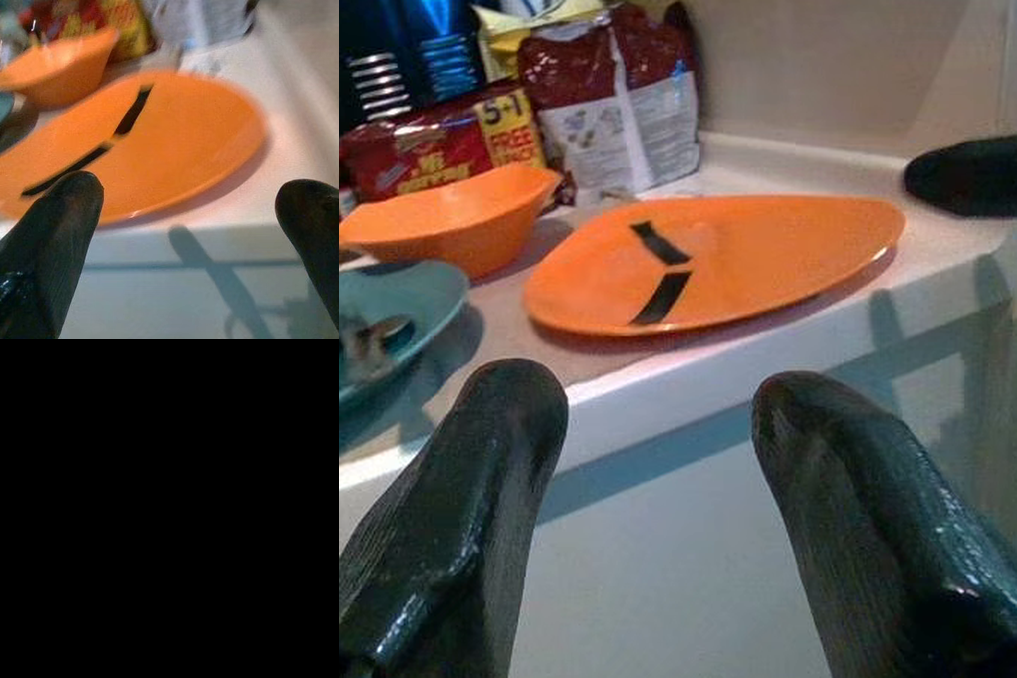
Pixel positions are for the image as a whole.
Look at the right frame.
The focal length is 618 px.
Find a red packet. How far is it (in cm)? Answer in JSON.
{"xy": [430, 148], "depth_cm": 56.4}
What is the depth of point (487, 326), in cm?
38.1
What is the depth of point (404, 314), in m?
0.401
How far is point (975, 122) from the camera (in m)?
0.340
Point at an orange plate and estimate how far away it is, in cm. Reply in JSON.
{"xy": [718, 261], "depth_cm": 38.9}
